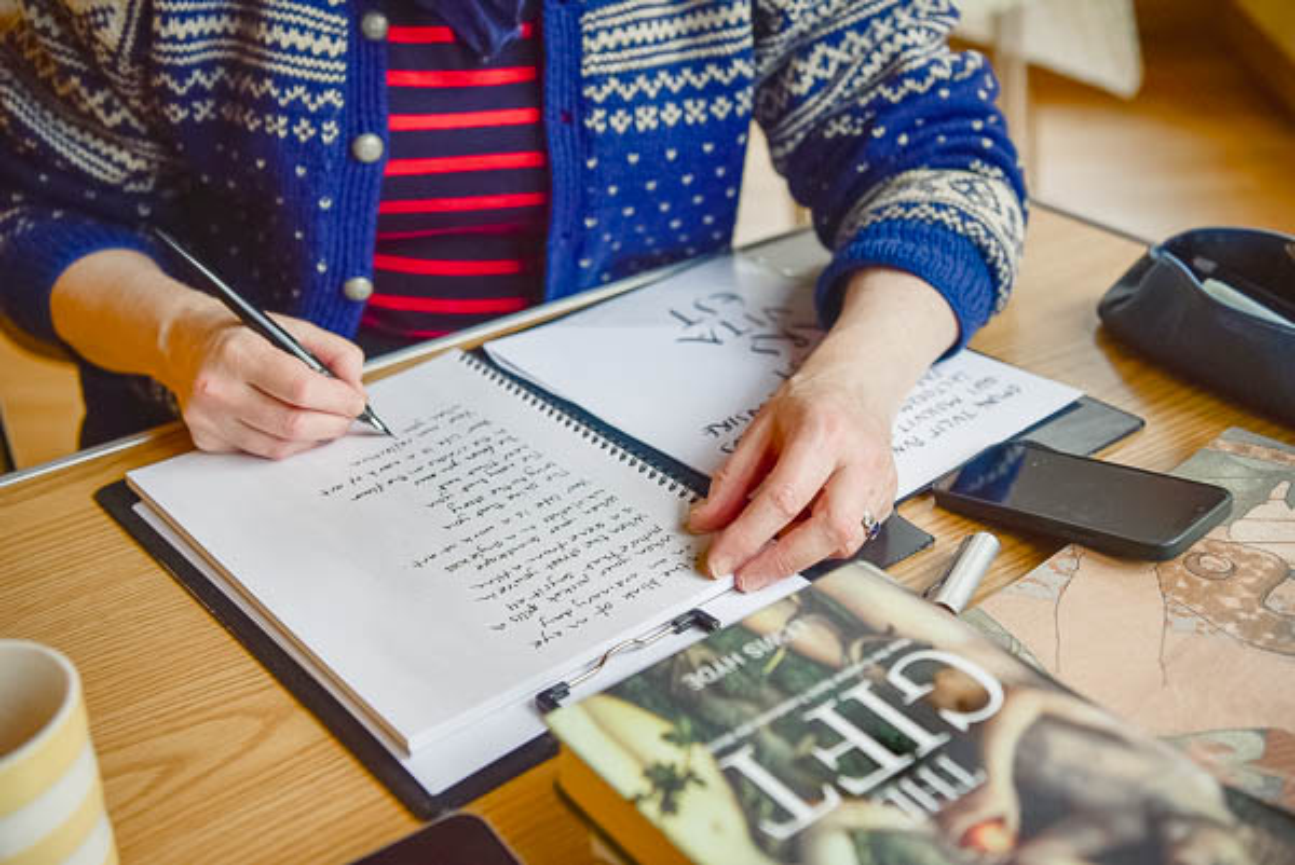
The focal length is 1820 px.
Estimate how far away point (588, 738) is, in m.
0.60
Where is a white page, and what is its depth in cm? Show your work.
Location: (510, 717)
Edges: (141, 516), (801, 587)
Apparent span = √((801 - 141)² + (587 - 516)²) = 664 px
Physical span ≈ 24.5 cm
Depth = focal length · physical span / apparent span = 1820 · 24.5 / 664 = 67.2 cm
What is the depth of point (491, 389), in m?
0.88
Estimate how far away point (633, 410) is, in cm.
86.1
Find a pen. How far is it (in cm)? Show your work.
Location: (262, 324)
Edges: (154, 229), (391, 434)
Apparent span = √((391 - 154)² + (434 - 229)²) = 313 px
Physical span ≈ 14.4 cm
Depth = focal length · physical span / apparent span = 1820 · 14.4 / 313 = 83.7 cm
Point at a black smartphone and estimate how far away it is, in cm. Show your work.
Location: (1084, 501)
Edges: (935, 482), (1220, 520)
Apparent span = √((1220 - 935)² + (520 - 482)²) = 288 px
Physical span ≈ 12.2 cm
Depth = focal length · physical span / apparent span = 1820 · 12.2 / 288 = 77.1 cm
